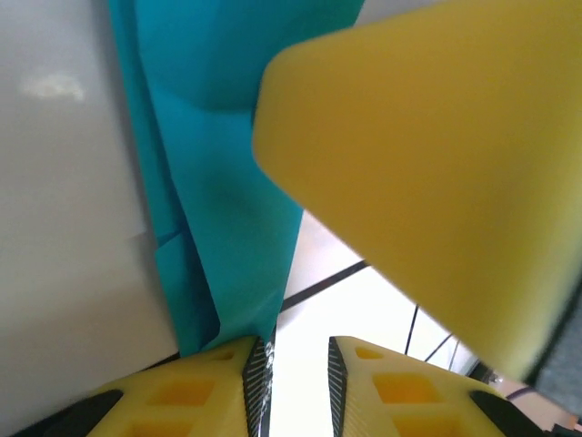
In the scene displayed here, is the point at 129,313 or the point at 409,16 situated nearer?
the point at 409,16

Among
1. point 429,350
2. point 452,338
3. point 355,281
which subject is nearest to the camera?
point 355,281

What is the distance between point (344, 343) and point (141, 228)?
51mm

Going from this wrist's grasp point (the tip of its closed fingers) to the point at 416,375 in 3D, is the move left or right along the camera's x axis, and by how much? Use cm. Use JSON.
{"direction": "right", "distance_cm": 2.3}

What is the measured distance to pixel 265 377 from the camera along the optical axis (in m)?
0.095

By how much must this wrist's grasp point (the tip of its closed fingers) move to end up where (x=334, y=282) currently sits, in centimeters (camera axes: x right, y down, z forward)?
(1.3, -1.5, 2.0)

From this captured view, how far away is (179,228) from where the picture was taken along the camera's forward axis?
0.066 m

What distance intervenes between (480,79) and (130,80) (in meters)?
0.046

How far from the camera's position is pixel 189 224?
64mm

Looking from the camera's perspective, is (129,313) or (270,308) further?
(270,308)

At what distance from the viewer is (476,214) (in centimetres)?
3.0

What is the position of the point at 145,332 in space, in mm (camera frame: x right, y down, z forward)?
(-28, 22, 69)

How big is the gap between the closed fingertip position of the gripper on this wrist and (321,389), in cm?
4.7

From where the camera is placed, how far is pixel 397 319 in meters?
0.164

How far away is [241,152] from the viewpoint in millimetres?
66

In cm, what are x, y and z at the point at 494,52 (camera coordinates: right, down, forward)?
(1.6, -1.3, 2.7)

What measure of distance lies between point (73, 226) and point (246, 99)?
3.5 cm

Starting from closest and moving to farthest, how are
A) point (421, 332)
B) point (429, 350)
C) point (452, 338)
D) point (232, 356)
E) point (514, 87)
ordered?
point (514, 87) < point (232, 356) < point (421, 332) < point (429, 350) < point (452, 338)

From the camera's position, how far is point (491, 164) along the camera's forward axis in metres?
0.028

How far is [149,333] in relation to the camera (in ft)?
0.228

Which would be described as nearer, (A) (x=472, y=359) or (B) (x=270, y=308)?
(B) (x=270, y=308)

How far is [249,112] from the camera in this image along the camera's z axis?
65mm

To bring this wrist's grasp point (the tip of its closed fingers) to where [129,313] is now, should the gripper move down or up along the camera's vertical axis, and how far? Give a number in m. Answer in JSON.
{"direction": "up", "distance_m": 0.017}

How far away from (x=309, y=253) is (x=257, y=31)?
0.058m

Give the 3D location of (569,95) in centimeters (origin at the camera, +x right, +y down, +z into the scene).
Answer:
(1.9, -0.9, 2.5)

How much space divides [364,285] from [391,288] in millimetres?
25

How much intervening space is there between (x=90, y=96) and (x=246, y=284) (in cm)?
4.7
